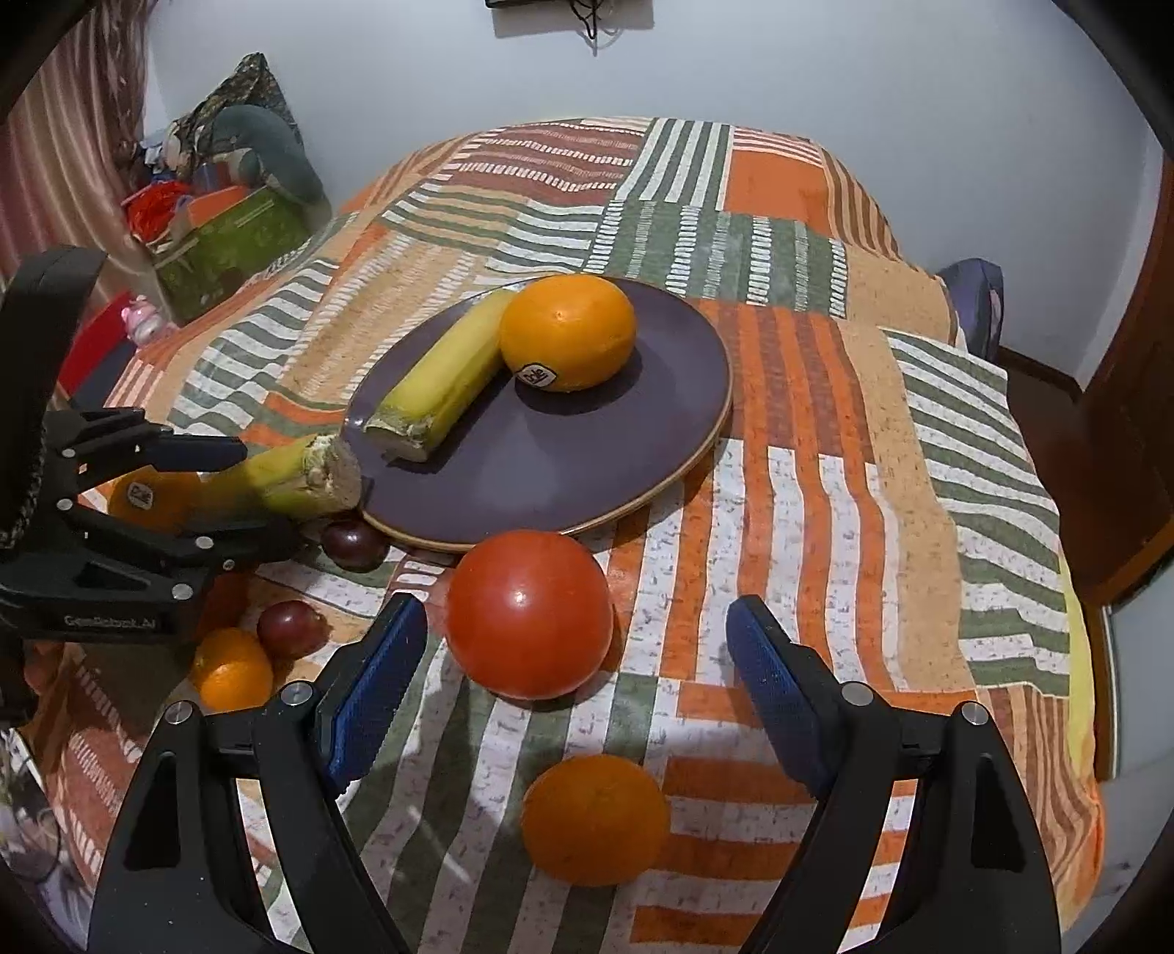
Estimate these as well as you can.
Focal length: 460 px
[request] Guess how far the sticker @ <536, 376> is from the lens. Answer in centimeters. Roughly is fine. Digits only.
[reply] 19
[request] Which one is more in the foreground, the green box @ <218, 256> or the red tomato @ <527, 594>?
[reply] red tomato
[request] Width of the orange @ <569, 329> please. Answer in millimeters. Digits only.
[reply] 60
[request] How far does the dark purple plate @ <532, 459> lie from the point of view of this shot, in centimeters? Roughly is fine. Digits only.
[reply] 19
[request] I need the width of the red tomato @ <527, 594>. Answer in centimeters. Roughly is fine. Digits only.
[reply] 4
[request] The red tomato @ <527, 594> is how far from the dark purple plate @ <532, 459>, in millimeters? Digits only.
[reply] 92
